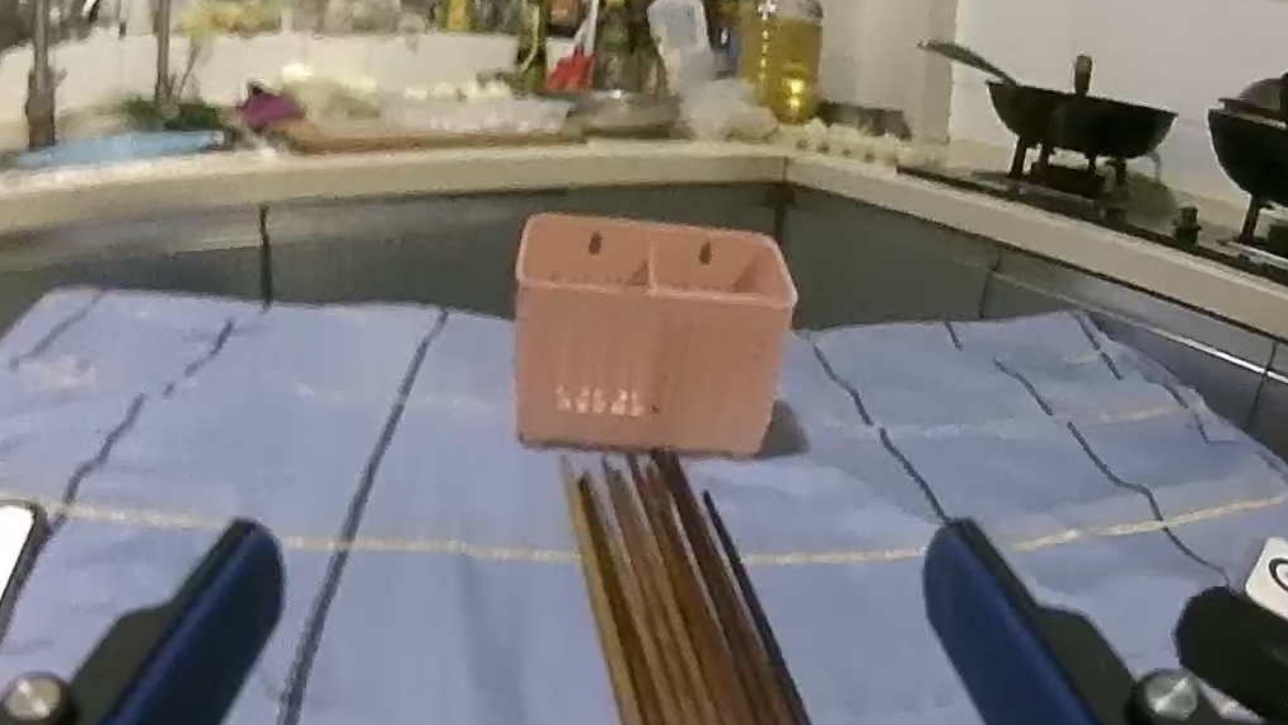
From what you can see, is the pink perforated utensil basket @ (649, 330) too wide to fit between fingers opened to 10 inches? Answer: No
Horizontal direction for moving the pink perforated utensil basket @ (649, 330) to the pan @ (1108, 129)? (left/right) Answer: Right
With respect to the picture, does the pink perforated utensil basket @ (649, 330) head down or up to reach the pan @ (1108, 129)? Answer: Up
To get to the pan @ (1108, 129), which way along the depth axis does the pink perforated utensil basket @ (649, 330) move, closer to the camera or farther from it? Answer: Farther
